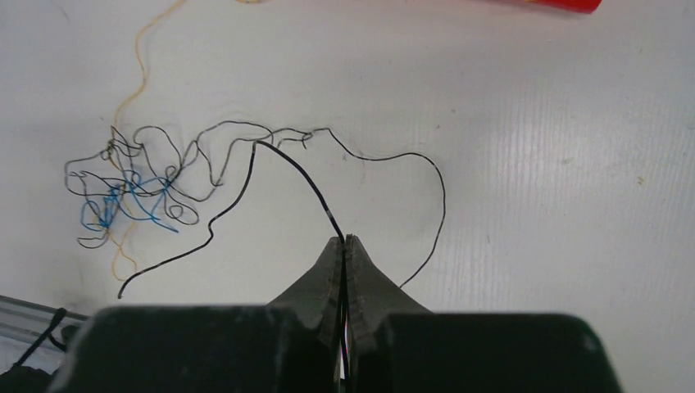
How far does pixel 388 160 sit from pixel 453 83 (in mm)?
83

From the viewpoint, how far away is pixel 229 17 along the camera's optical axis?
1.113ft

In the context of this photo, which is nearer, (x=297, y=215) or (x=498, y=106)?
(x=498, y=106)

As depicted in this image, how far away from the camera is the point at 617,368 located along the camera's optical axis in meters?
0.287

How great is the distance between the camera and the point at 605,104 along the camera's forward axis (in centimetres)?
25.5

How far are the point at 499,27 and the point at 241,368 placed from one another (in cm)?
30.6

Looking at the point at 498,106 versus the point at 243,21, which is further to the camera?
the point at 243,21

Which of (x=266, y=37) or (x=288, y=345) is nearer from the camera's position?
(x=288, y=345)

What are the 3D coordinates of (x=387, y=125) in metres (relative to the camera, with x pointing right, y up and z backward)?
(0.034, 0.065, -0.310)

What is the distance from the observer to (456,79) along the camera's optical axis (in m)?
0.285

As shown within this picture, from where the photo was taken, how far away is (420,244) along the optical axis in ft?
1.054

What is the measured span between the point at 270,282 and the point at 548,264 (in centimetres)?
27.1

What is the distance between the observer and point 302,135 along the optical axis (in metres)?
0.339

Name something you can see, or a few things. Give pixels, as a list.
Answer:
- yellow strand (143, 74)
- long black cable (303, 172)

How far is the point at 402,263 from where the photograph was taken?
1.084ft

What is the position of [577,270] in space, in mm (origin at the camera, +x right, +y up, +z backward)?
(184, -57, -282)

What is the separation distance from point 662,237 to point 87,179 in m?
0.603

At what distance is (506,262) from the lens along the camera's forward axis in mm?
299
